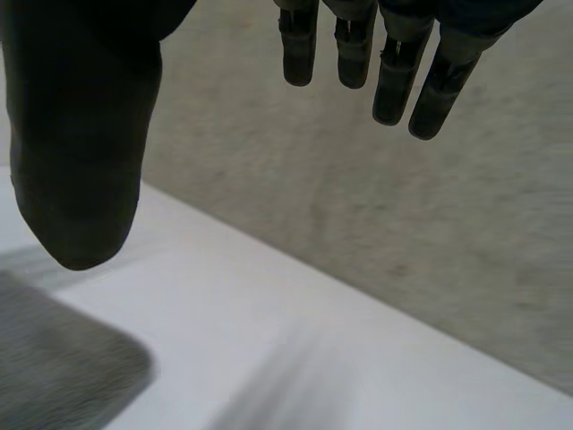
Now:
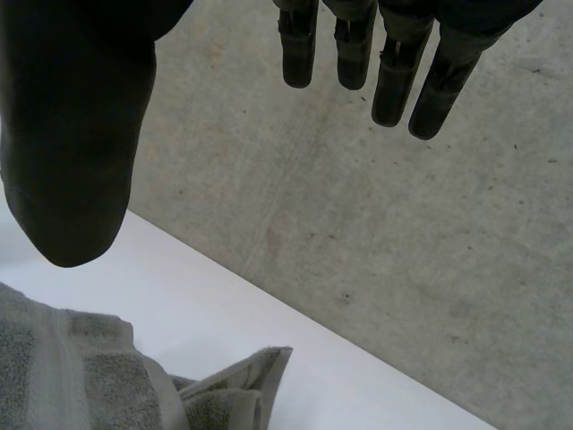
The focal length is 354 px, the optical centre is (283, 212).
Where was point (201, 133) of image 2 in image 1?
[237, 112]
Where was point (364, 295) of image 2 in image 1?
[419, 265]
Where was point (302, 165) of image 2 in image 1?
[344, 134]
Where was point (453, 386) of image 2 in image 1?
[522, 356]
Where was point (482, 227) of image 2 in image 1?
[549, 184]
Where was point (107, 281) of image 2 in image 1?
[161, 266]
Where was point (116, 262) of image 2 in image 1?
[166, 247]
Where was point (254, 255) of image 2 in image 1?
[300, 232]
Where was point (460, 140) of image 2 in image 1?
[521, 90]
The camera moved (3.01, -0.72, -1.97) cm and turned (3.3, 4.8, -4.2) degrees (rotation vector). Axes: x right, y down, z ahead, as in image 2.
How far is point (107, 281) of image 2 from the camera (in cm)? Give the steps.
Same point in image 1: (161, 266)
Lens distortion: small
With the camera's turn undone = (161, 266) rotated by (-3.3, -4.8, 4.2) degrees = (121, 279)
Shift in x = 121 - 107 = 14 px
Pixels from centre = 121 - 283 = -162 px
Depth = (focal length × move right - pixels from centre × move ahead) / shift = (354 × 3.01 - (-162) × (-1.97)) / 14 = (1065.54 - 319.14) / 14 = 746.4 / 14 = 53.3 cm
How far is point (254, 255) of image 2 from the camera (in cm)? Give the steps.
Same point in image 1: (300, 232)
Lens distortion: small
With the camera's turn undone = (300, 232) rotated by (-3.3, -4.8, 4.2) degrees = (268, 253)
Shift in x = 268 - 254 = 14 px
Pixels from centre = 268 - 283 = -15 px
Depth = (focal length × move right - pixels from centre × move ahead) / shift = (354 × 3.01 - (-15) × (-1.97)) / 14 = (1065.54 - 29.55) / 14 = 1035.99 / 14 = 74.0 cm
